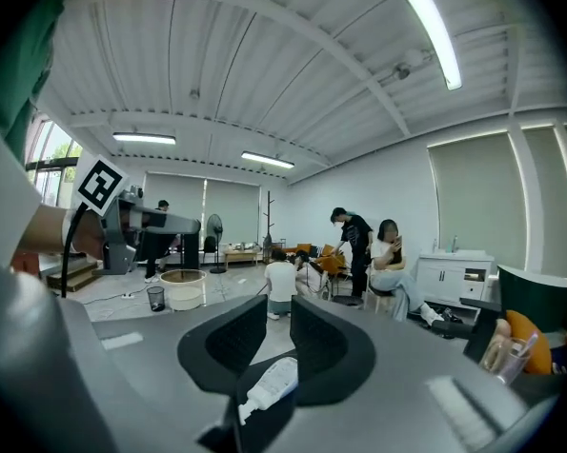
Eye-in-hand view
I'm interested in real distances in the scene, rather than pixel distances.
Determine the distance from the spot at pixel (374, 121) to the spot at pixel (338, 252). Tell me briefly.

Looks like 8.4 ft.

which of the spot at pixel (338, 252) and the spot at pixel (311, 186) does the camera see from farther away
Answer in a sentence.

That would be the spot at pixel (311, 186).

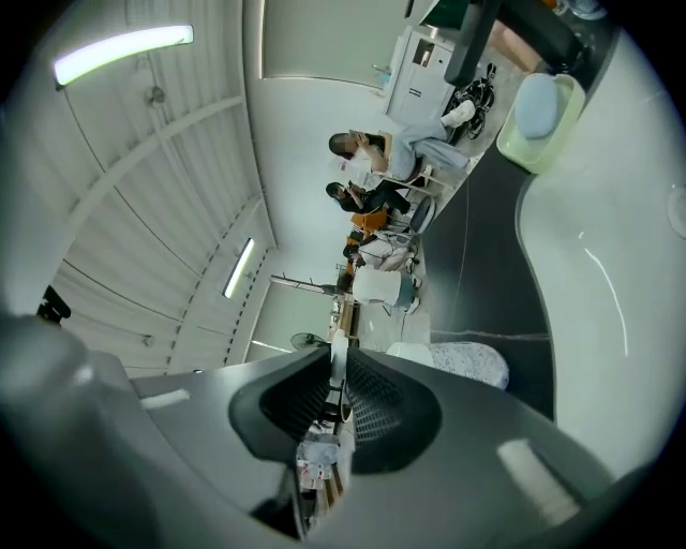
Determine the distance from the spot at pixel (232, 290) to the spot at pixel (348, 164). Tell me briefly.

Looks like 8.8 ft.

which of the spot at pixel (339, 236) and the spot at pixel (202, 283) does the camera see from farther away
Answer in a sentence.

That would be the spot at pixel (339, 236).

